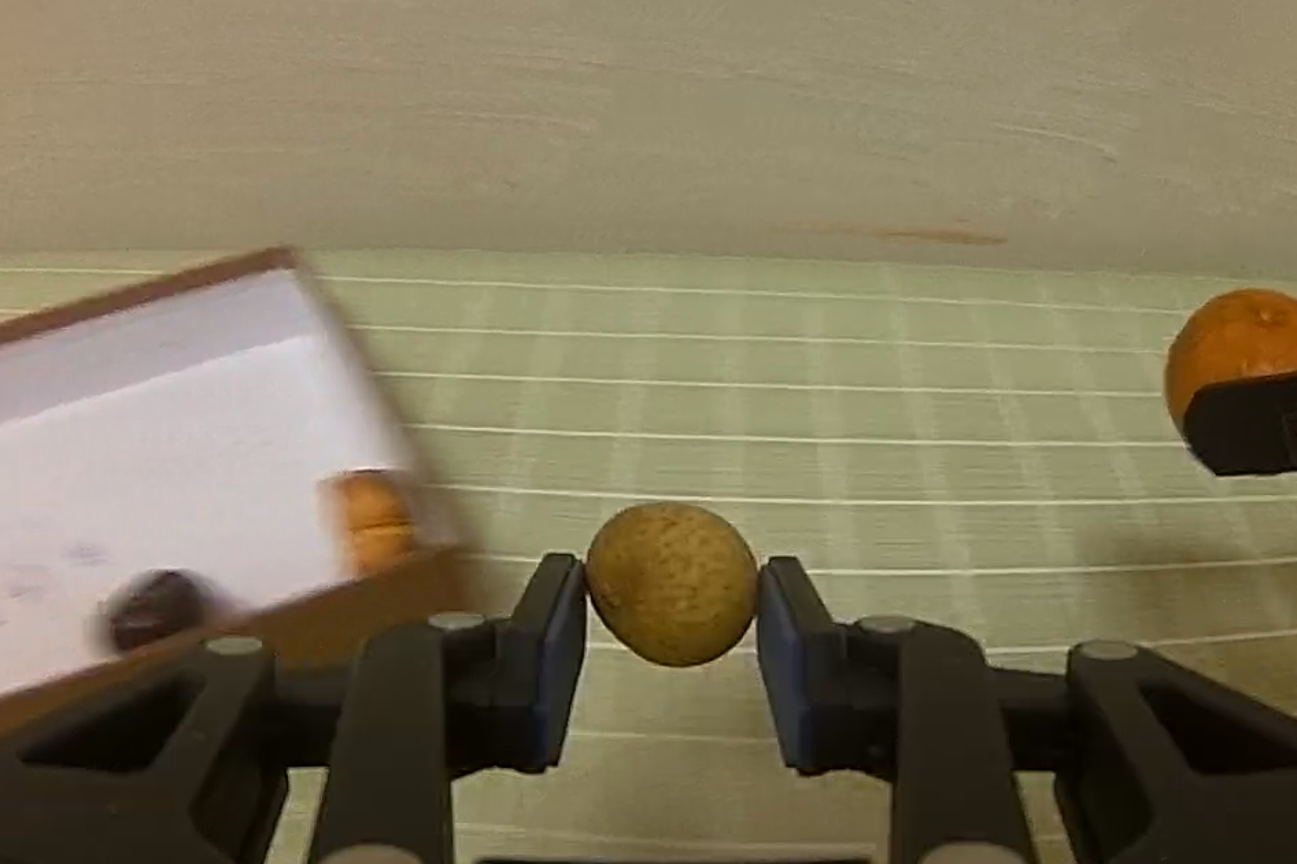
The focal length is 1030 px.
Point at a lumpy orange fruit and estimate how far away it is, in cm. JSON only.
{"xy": [1252, 332], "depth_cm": 19.9}
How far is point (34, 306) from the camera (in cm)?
45.2
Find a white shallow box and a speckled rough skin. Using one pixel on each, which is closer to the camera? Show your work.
White shallow box: at (56, 457), depth ≈ 35.2 cm
Speckled rough skin: at (667, 568), depth ≈ 14.6 cm
Depths: 14.6 < 35.2
Answer: speckled rough skin
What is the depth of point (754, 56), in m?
0.475
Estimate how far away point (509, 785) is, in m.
0.250
